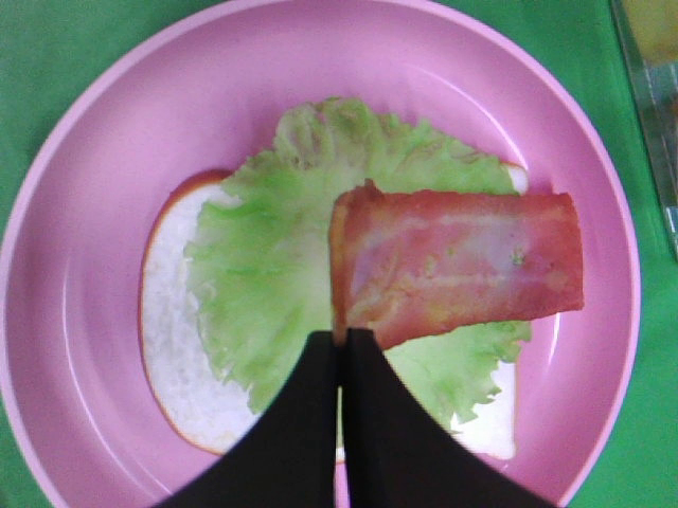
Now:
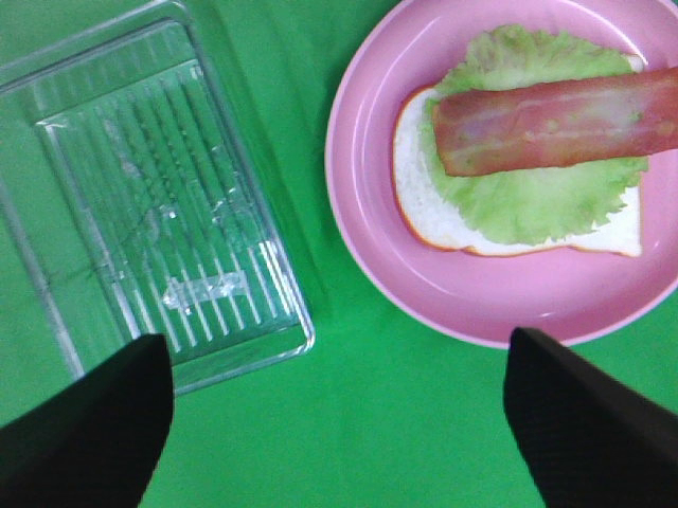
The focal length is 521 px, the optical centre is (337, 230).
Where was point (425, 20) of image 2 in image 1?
[209, 68]
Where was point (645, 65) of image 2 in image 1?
[530, 183]
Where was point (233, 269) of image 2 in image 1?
out of view
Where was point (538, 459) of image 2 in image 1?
on the gripper
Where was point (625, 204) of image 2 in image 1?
[498, 389]
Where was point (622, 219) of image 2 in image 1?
[492, 406]
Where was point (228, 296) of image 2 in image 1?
out of view
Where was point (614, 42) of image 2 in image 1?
[492, 144]
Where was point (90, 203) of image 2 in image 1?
out of view
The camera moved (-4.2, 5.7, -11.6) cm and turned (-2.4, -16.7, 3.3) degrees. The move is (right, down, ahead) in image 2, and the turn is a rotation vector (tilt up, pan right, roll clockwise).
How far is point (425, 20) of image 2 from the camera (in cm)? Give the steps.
Match in image 1: (209, 68)
Lens distortion: small
Corrected for the turn = (209, 68) rotated by (2.4, 16.7, -3.3) degrees = (353, 52)
Disparity in x = 353 − 425 = -72 px
Pixels from centre = 353 − 337 = 16 px
Depth = (focal length × move right − pixels from centre × move ahead) / disparity = (521 × (-4.2) − 16 × (-11.6)) / (-72) = (-2188.2 − (-185.6)) / (-72) = -2002.6 / (-72) = 27.8 cm
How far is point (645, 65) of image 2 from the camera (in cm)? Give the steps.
Match in image 1: (530, 183)
Lens distortion: small
Corrected for the turn = (530, 183) rotated by (2.4, 16.7, -3.3) degrees = (727, 133)
Disparity in x = 727 − 645 = 82 px
Pixels from centre = 727 − 337 = 390 px
Depth = (focal length × move right − pixels from centre × move ahead) / disparity = (521 × (-4.2) − 390 × (-11.6)) / 82 = (-2188.2 − (-4524)) / 82 = 2335.8 / 82 = 28.5 cm
